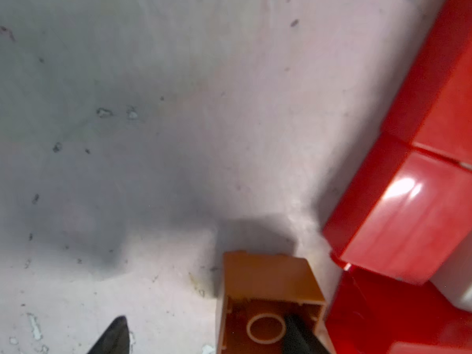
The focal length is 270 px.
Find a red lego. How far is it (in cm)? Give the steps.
Pixel: (413, 203)
Endpoints: (375, 272), (443, 159)
Size in pixels = √((443 - 375)² + (272 - 159)²) = 132 px
Physical size ≈ 3.8 cm
Depth = focal length × physical size / size in pixels = 270 × 3.8 / 132 = 7.8 cm
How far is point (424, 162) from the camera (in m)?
0.073
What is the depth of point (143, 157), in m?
0.089
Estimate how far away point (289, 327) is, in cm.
8.6
